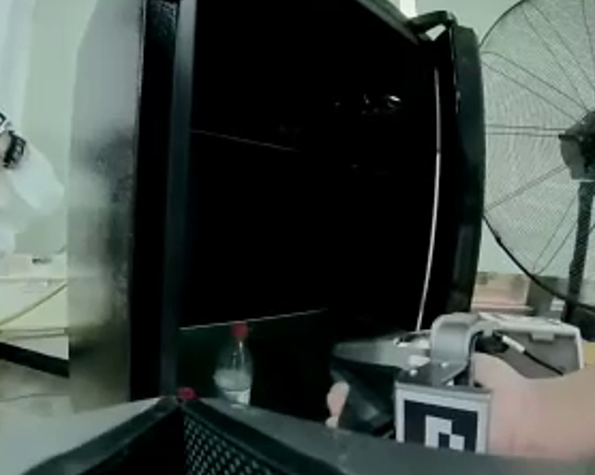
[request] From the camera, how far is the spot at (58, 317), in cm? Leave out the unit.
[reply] 59
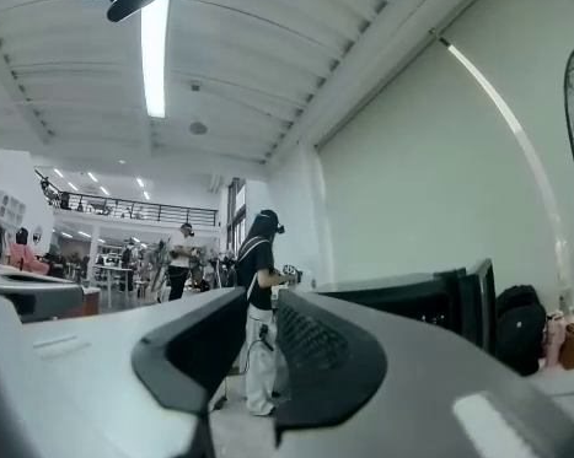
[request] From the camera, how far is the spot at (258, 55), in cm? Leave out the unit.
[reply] 121
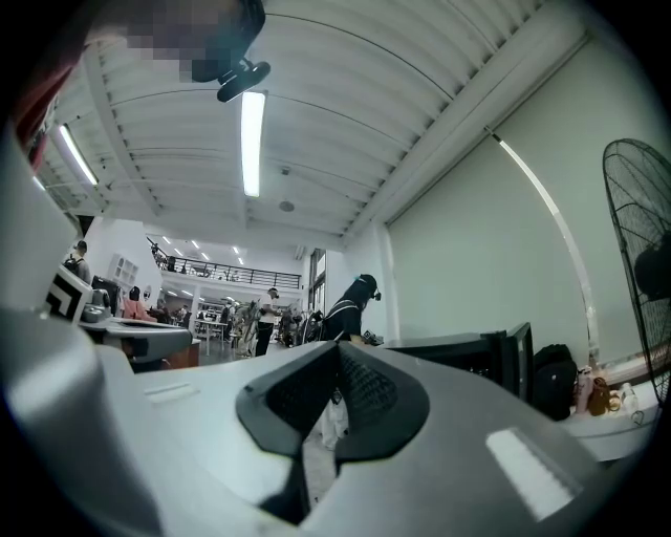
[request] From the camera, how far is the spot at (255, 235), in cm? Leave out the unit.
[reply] 259
